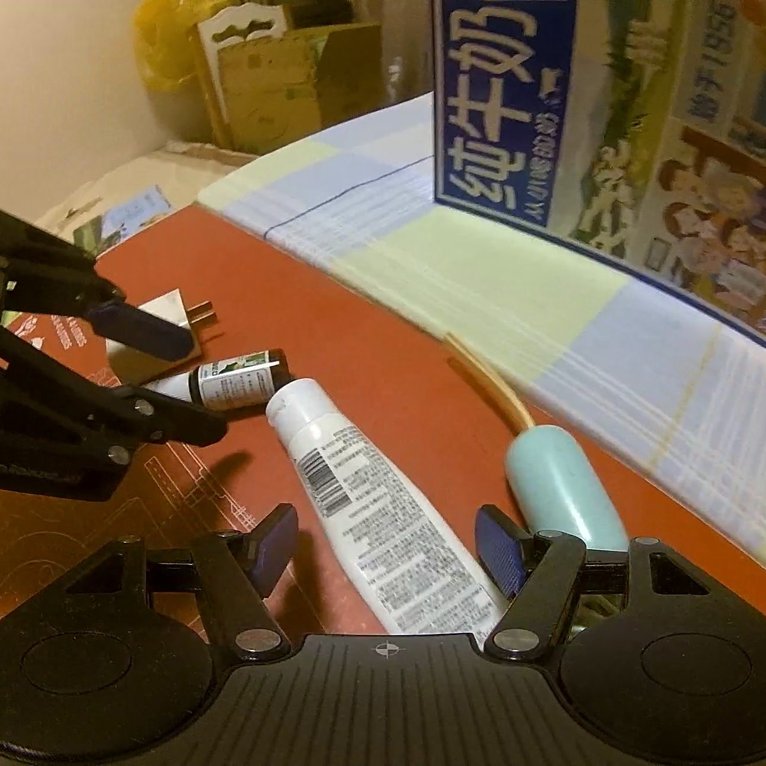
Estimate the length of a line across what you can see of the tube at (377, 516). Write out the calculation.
Physical size ≈ 4.0 cm
Edge pixels: (333, 551), (417, 487)
Apparent size = sqrt((417 - 333)^2 + (551 - 487)^2) = 106 px
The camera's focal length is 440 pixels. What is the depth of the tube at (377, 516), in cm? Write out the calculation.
Distance from the camera = focal length * physical size / apparent size = 440 * 4.0 / 106 = 16.6 cm
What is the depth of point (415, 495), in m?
0.166
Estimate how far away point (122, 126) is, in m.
1.104
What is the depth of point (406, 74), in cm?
133.4
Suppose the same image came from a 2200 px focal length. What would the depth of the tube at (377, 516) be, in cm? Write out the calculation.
Distance from the camera = focal length * physical size / apparent size = 2200 * 4.0 / 106 = 83.0 cm
